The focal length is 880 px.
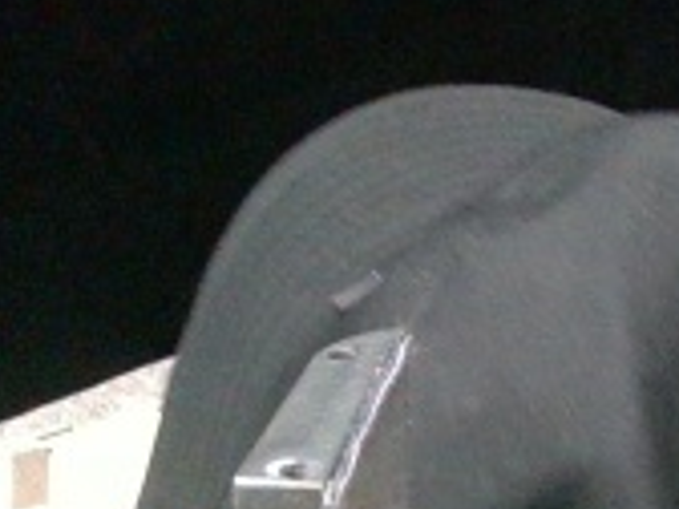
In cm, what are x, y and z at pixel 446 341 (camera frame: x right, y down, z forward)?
(1.9, 1.5, 15.5)

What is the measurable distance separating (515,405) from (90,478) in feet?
1.310

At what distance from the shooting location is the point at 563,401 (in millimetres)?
141

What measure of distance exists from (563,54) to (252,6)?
40.6cm

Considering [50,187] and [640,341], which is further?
[50,187]

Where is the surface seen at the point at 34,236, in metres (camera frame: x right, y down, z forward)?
(-0.343, -0.017, 1.107)

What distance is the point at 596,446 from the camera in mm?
137

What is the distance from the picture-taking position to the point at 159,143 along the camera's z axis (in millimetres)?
1082

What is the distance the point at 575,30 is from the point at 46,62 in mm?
626

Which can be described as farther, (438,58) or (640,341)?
(438,58)

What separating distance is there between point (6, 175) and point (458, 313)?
3.221 feet

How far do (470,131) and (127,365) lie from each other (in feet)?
3.388

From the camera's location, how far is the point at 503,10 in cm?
109.8

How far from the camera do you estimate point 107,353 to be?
1.225 m

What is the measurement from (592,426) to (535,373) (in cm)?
1.3

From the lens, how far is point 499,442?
5.68 inches

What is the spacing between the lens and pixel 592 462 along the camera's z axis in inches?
5.38

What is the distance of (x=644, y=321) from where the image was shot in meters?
0.143

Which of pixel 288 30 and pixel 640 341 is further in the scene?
pixel 288 30

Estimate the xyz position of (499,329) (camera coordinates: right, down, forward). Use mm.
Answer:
(28, 13, 151)

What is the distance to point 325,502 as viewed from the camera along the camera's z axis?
7.1 cm

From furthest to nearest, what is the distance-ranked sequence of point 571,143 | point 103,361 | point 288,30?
point 103,361 > point 288,30 > point 571,143

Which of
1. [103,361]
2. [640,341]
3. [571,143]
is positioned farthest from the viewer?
[103,361]
